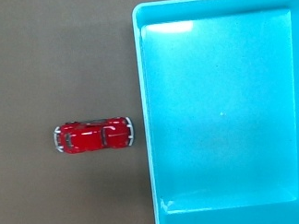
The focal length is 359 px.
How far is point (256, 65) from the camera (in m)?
0.526
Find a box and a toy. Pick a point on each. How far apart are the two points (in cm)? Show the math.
Box: pixel (221, 114), depth ≈ 53.7 cm
Toy: pixel (94, 134), depth ≈ 50.5 cm
Difference in the image plane ≈ 19.0 cm
Depth difference = 53.7 − 50.5 = 3.2 cm
Distance = √(difference in the image plane² + depth difference²) = √(19.0² + 3.2²) = 19.3 cm
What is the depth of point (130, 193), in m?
0.558
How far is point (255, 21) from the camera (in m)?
0.516
